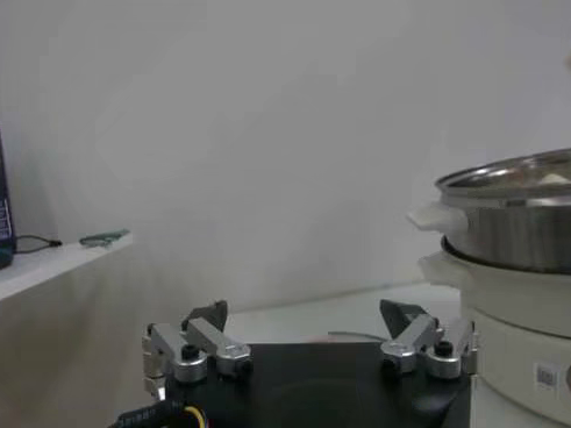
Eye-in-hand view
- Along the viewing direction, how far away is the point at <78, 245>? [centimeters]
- 61.6 cm
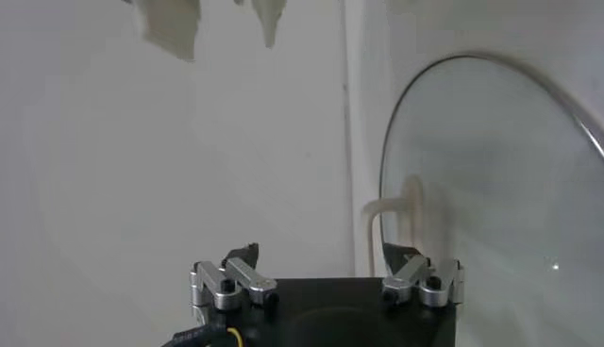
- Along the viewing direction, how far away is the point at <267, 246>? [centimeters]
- 56.2 cm
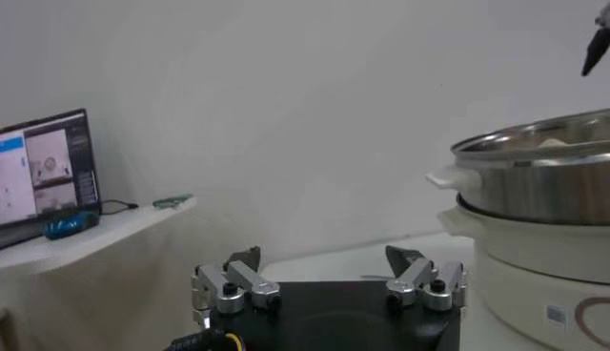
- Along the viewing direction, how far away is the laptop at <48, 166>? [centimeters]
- 74.1 cm
